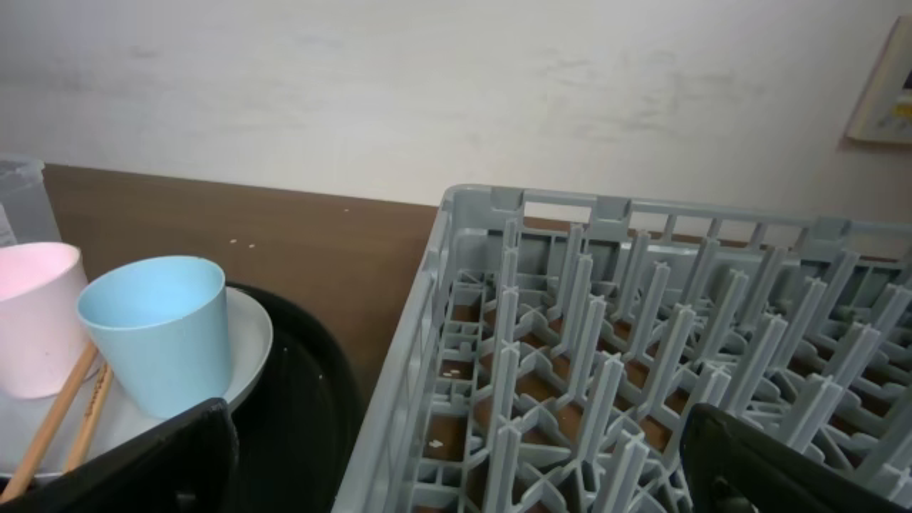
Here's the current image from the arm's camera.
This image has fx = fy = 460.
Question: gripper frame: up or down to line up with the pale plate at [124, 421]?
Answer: Down.

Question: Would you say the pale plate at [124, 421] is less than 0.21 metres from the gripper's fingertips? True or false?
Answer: False.

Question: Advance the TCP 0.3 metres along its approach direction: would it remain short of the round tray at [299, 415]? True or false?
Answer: False.

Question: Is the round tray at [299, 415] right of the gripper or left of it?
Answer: Left.

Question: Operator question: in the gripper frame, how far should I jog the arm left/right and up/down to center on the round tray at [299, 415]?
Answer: Left 0.103 metres, down 0.155 metres.

